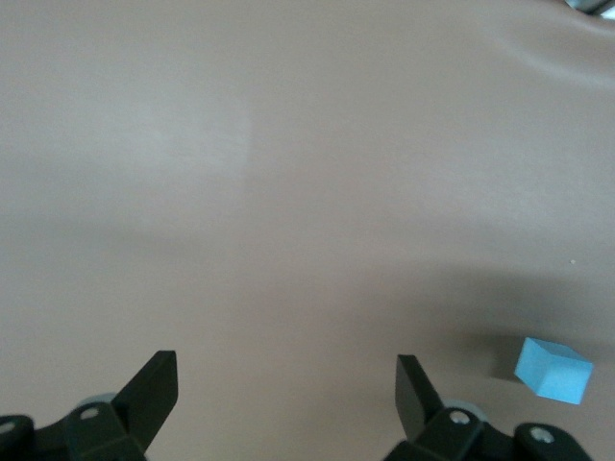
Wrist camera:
1. How much distance separates the camera from point (26, 297), in cm?
57.1 centimeters
2. How much distance separates the camera from point (110, 255), in cm?
55.6 centimeters
3. How much distance separates the camera from point (112, 199), in cm?
54.5 centimeters
4. How much distance separates the camera from point (528, 254), in cm?
52.3 centimeters
5. How much distance separates the camera from point (419, 186), in cm?
52.0 centimeters
6. How much distance separates the camera from point (458, 34), in cm?
49.2 centimeters
7. What's the range from the camera to point (46, 238), in cm?
55.7 centimeters
8. Work out how far point (110, 255) is from point (112, 199). In cm, please.
8.5 centimeters
